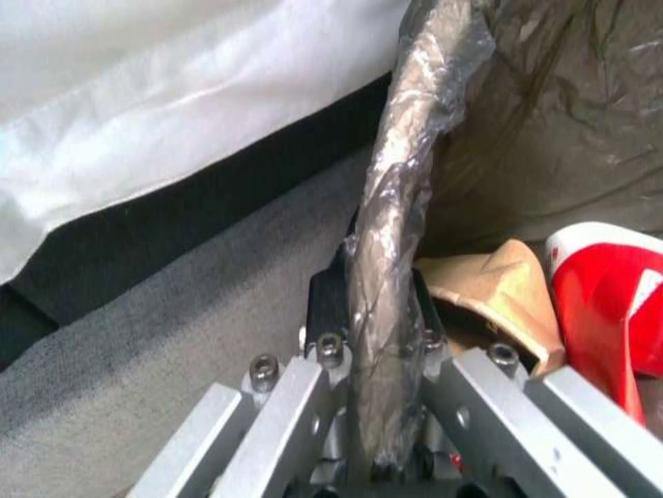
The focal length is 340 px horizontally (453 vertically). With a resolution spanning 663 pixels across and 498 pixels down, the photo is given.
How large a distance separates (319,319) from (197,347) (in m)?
0.266

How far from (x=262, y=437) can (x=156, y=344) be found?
0.286 m

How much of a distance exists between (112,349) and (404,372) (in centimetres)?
29.7

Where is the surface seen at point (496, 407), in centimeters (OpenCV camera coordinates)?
(3.6, 2.6, 7.4)

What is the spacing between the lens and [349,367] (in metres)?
0.098

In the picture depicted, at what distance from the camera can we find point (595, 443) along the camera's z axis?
0.229ft

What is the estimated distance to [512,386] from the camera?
78 mm

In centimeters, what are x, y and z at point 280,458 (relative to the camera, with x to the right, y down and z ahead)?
(-1.0, 3.2, 7.0)

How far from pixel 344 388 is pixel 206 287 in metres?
0.262

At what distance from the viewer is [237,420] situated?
85 mm

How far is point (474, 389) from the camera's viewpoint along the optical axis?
79mm

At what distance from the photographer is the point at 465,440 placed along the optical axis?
84 millimetres

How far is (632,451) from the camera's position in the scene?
0.066 meters

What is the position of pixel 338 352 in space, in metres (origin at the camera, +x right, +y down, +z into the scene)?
(0.002, 0.022, 0.099)

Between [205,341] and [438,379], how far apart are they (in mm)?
296

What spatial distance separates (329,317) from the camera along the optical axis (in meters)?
0.113

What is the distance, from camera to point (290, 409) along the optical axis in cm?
8.0
